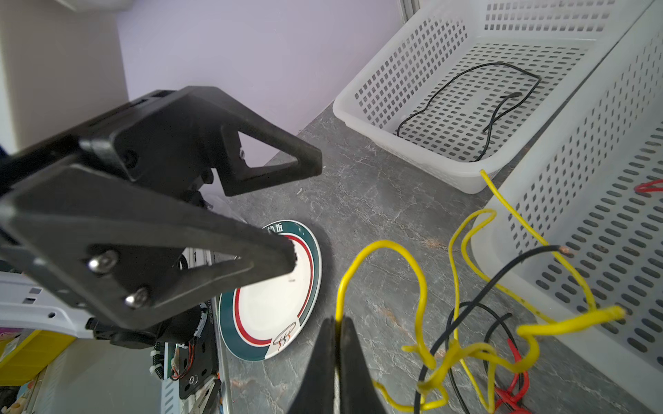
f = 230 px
Q1. What's the depth of the surface at (583, 89) in this frame?
(1) 13.9 cm
(2) 19.8 cm
A1. (2) 19.8 cm

Q2. Which is farther out, the surface at (114, 135) or the surface at (404, 347)?
(1) the surface at (404, 347)
(2) the surface at (114, 135)
A2. (1) the surface at (404, 347)

Q3. What's the z-distance of the surface at (445, 236) from the camera?
(1) 29.5 cm
(2) 7.9 cm
(3) 15.3 cm
A3. (1) 29.5 cm

Q4. Distance from the surface at (152, 158) to the surface at (114, 135)? Measure in cm.
A4. 1.8 cm

Q5. Work out which of the surface at (111, 268) and the surface at (152, 158) is closer to the camera.
(1) the surface at (111, 268)
(2) the surface at (152, 158)
A5. (1) the surface at (111, 268)

Q6. What's the depth of the surface at (141, 225) in this frame?
(1) 19.7 cm
(2) 12.0 cm
(3) 7.3 cm
(4) 32.4 cm
A6. (3) 7.3 cm

Q7. Taking depth into account, what's the distance between the surface at (445, 236) and the surface at (583, 89)?
(1) 17.8 cm
(2) 31.8 cm
A7. (1) 17.8 cm

Q8. What distance is there between the surface at (141, 225) and the surface at (404, 347)?
(1) 125.2 cm
(2) 26.3 cm
(3) 273.5 cm
(4) 57.3 cm
A8. (2) 26.3 cm

